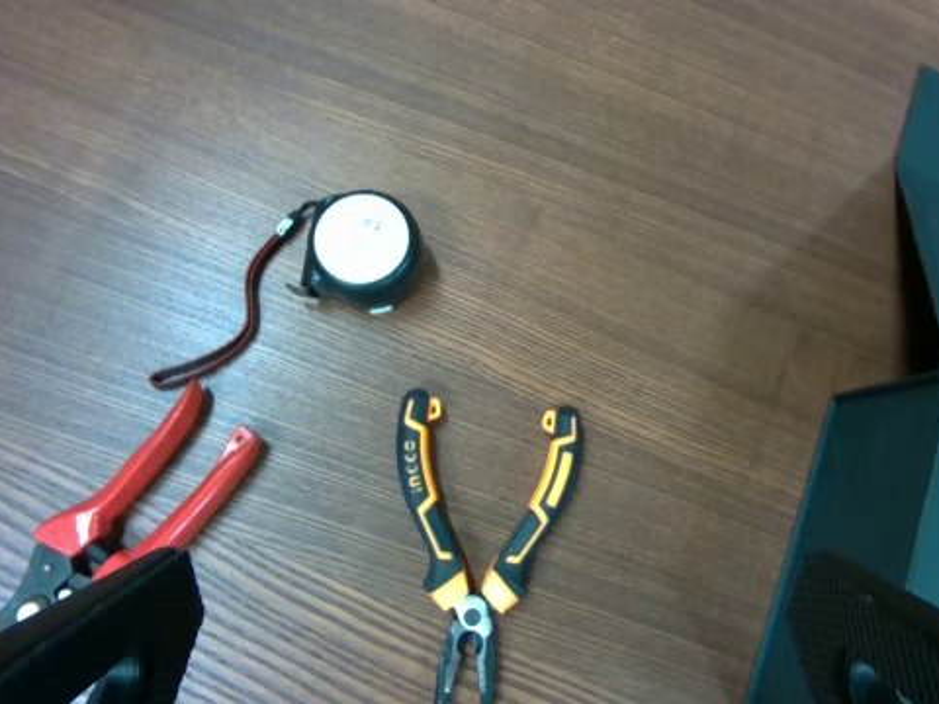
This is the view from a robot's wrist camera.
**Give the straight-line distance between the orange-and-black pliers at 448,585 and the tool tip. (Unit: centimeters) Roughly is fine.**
I estimate 21 cm.

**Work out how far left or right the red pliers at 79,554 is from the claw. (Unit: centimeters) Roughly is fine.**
19 cm to the left.

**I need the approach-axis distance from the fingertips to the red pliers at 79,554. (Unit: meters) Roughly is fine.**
0.14 m from the fingertips.

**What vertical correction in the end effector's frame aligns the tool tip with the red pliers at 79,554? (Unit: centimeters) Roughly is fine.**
The gripper's vertical error to the red pliers at 79,554, expressed in its own frame, is 13 cm down.

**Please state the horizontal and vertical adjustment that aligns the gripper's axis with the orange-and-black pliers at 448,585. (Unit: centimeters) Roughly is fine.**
Shift 2 cm to the left and 15 cm down.

